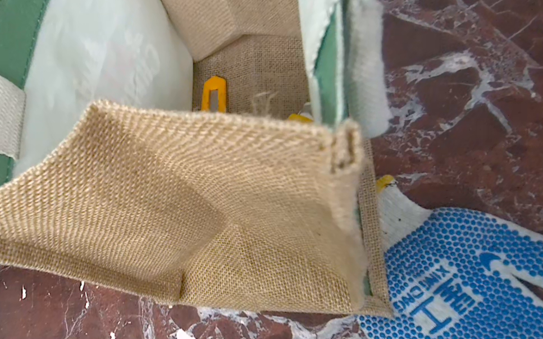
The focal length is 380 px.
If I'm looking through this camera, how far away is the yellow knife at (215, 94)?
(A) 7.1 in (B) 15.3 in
(B) 15.3 in
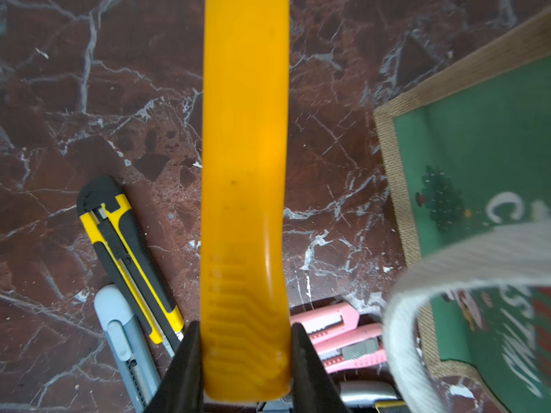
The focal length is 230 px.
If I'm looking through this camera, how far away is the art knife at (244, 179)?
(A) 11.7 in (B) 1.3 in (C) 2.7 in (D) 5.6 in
(C) 2.7 in
